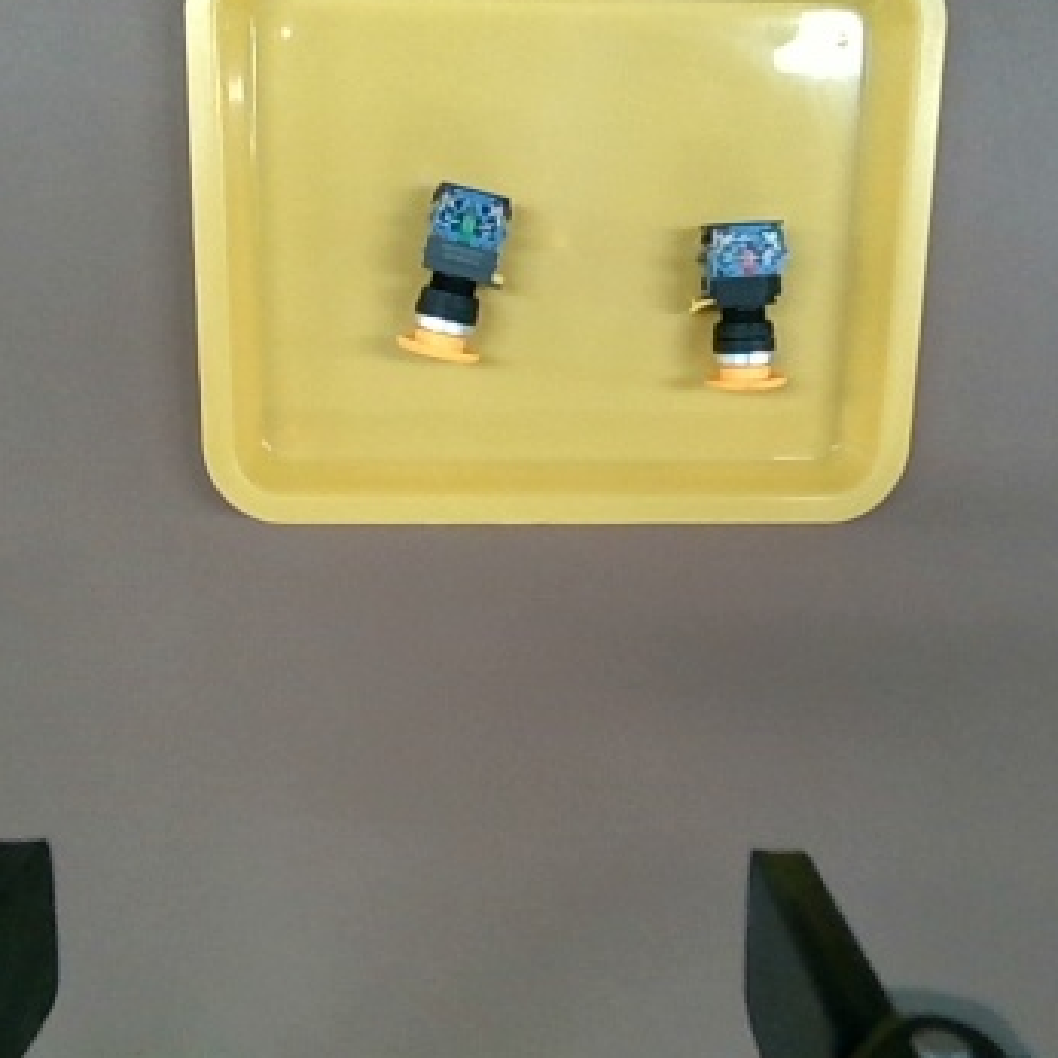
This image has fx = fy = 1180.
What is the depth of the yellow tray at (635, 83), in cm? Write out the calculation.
Physical size ≈ 33.3 cm
Opposite edges: (196, 224), (925, 224)
Size in the image = 925 − 196 = 729 px
Depth = focal length × physical size / size in the image = 1180 × 33.3 / 729 = 53.9 cm
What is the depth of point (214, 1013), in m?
0.644
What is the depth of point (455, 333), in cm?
53.8
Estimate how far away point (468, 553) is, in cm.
59.1
